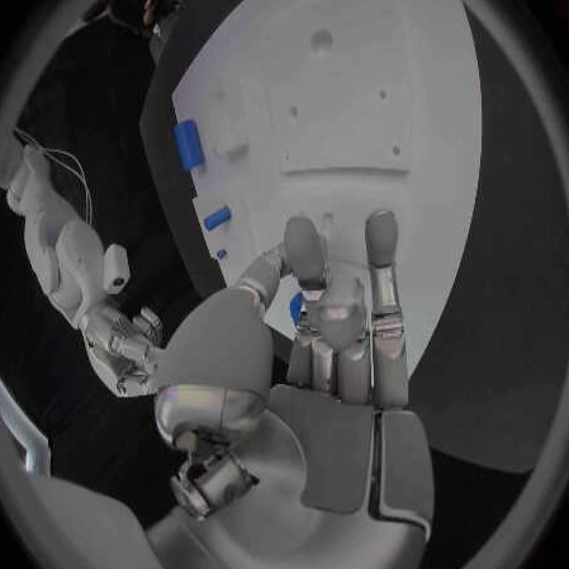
| camera-to-spot at (356,119) distance (centimetres) | 8.8 |
| the spot at (388,180) camera distance (centimetres) | 9.8 |
| the spot at (243,141) distance from lens (centimetres) | 14.6 |
| dist the spot at (356,119) to the spot at (190,303) (centimetres) | 131.6 |
| the spot at (231,169) depth from viewpoint (centimetres) | 18.5 |
| the spot at (360,232) z distance from camera (centimetres) | 12.4 |
| farther from lens, the spot at (347,264) or the spot at (190,303) | spot at (190,303) |
